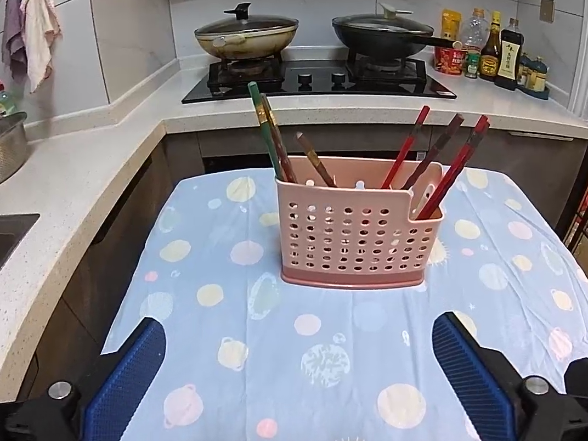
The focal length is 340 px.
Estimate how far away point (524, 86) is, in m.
0.981
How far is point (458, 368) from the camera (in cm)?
9.0
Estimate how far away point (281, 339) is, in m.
0.351
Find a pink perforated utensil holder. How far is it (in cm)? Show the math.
Location: (351, 235)
Edge pixels: (280, 221), (439, 225)
Size in pixels = √((439 − 280)² + (225 − 221)²) = 159 px
Physical size ≈ 17.7 cm
Depth = focal length × physical size ÷ size in pixels = 340 × 17.7 ÷ 159 = 37.8 cm
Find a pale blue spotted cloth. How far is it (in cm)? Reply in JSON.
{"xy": [299, 435], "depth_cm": 26.5}
